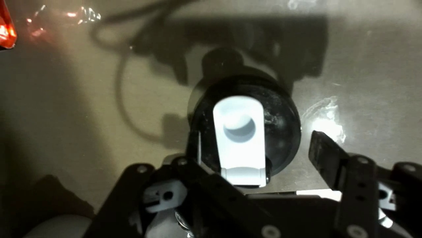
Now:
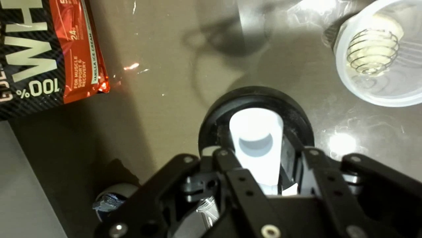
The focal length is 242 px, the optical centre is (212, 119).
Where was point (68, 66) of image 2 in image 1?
out of view
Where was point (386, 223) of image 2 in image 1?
on the gripper
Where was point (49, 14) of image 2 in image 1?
out of view
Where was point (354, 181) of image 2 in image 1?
moved
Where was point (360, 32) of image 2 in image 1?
out of view
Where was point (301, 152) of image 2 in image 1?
on the gripper
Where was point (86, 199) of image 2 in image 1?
out of view
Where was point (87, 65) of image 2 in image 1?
out of view
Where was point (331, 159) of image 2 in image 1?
on the gripper
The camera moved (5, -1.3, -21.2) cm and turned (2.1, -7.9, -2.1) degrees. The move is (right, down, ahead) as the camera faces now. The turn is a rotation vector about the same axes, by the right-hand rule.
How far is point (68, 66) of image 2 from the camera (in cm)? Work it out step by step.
Match in image 1: out of view, so can't triangulate
Depth ≈ 36.4 cm
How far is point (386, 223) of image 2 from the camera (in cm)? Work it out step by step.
Match in image 1: it moves with the camera, so can't triangulate
Depth ≈ 10.5 cm
